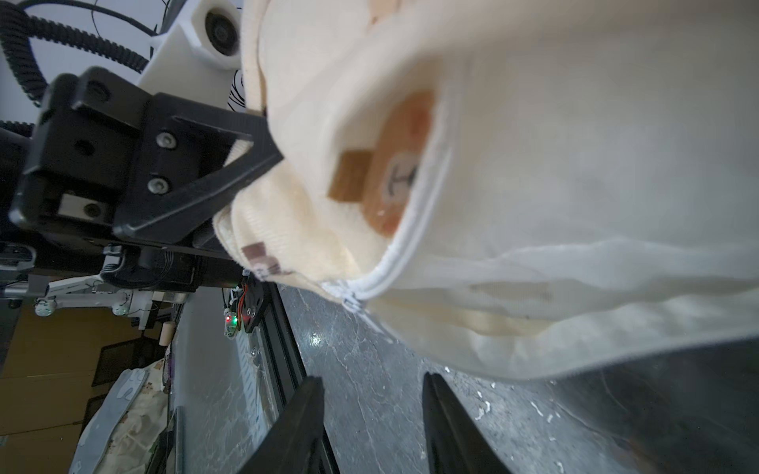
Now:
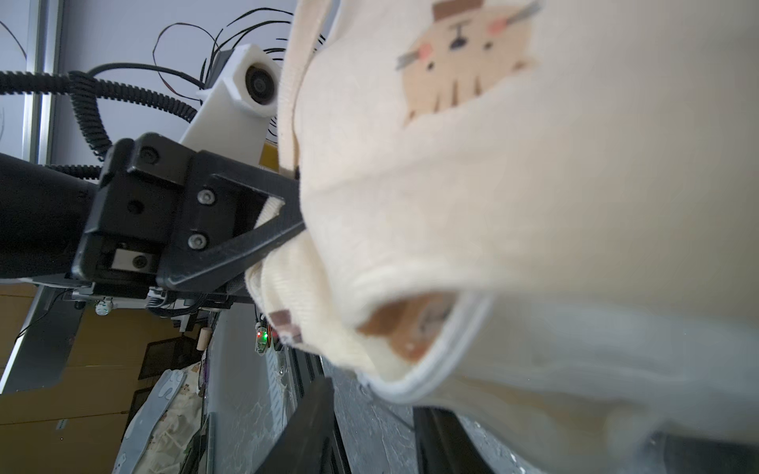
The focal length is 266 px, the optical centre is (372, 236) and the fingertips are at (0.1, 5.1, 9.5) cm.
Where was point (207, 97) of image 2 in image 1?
[162, 43]
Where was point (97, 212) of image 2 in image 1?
[37, 150]
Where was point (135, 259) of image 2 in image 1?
[87, 207]
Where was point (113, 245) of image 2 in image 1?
[59, 190]
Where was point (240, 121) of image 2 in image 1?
[200, 71]
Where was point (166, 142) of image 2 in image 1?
[117, 80]
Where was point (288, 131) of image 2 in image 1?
[253, 66]
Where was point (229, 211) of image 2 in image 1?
[192, 160]
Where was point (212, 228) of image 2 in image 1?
[174, 174]
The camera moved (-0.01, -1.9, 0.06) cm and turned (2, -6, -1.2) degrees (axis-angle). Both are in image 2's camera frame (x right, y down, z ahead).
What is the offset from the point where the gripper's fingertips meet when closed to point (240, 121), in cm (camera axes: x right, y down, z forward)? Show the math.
Match in image 1: (200, 71)
Lens distortion: small
Corrected for the turn = (200, 71) rotated by (-2, 6, 1.2) degrees = (243, 90)
Parallax in y = 90 − 121 = -31 px
Pixels from centre = 90 − 236 = -146 px
Depth = (focal length × move down − pixels from centre × move ahead) ÷ parallax = (266 × (-1.9) − (-146) × 0.06) ÷ (-31) = (-505.4 − (-8.76)) ÷ (-31) = -496.64 ÷ (-31) = 16.0 cm
Right of the camera ≈ -8.0 cm
Down from the camera ≈ -6.5 cm
From the fingertips = (right, down, depth) − fingertips = (-8.0, -6.5, 16.0) − (0.1, 5.1, 9.5) = (-8.1, -11.6, 6.5) cm
Between the fingers? no
